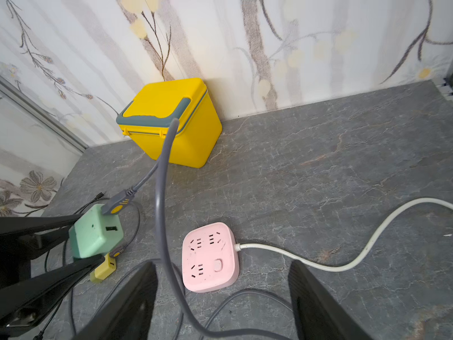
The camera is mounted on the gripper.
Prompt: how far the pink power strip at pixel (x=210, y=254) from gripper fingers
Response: 0.254 metres

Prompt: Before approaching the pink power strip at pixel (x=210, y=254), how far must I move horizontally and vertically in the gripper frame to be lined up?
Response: 0.017 metres left, 0.189 metres down

